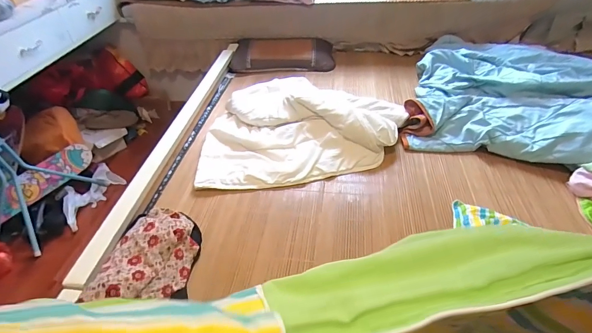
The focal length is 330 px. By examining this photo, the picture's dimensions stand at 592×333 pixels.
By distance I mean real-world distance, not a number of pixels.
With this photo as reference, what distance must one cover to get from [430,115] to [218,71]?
0.95 meters

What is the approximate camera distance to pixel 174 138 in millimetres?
1138

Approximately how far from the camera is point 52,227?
1.42 meters

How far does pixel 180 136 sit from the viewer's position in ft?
3.82

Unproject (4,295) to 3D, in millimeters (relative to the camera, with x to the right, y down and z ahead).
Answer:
(-1105, 490, 1254)

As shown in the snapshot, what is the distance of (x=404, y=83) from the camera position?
5.134 ft

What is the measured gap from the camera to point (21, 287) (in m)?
1.29

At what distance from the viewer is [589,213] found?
35.62 inches

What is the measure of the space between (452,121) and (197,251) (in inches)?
37.44

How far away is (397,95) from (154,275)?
1.17 m

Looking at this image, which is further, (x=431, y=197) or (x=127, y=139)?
(x=127, y=139)

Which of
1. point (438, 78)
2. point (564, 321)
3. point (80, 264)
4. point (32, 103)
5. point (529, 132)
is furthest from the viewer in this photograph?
point (32, 103)

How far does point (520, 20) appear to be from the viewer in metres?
1.56

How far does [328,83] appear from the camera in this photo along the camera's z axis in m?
1.54

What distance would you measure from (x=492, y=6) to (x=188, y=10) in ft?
5.05

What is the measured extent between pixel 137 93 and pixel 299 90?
3.904 feet

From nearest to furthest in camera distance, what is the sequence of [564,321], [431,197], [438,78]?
[564,321] < [431,197] < [438,78]

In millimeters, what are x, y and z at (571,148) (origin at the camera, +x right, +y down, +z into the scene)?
(839, -54, 1010)

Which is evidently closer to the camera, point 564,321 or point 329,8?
point 564,321

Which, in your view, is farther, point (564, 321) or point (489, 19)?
point (489, 19)

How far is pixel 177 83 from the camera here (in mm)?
2075

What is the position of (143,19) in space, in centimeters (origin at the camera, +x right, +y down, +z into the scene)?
(-83.3, -79.9, 180.2)

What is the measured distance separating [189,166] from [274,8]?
3.306 ft
